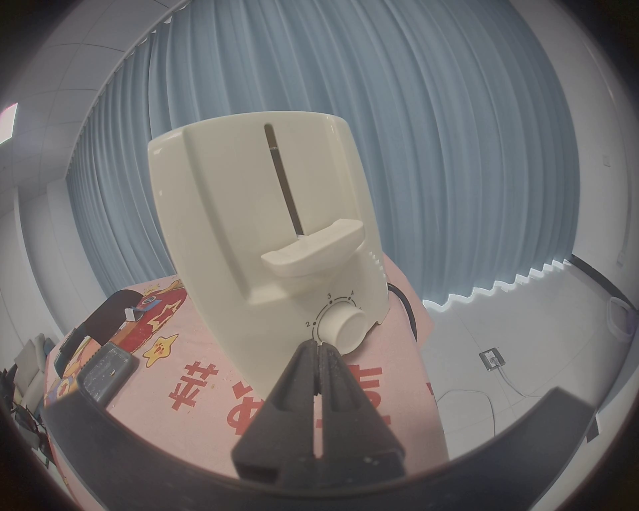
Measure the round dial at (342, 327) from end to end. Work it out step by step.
Real size ≈ 2.5 cm
Opposite edges: (332, 345), (355, 306)
Size in pixels = sqrt((355 - 332)^2 + (345 - 306)^2) = 45 px
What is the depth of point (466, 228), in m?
0.782
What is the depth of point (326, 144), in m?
0.084
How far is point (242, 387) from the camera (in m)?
0.105
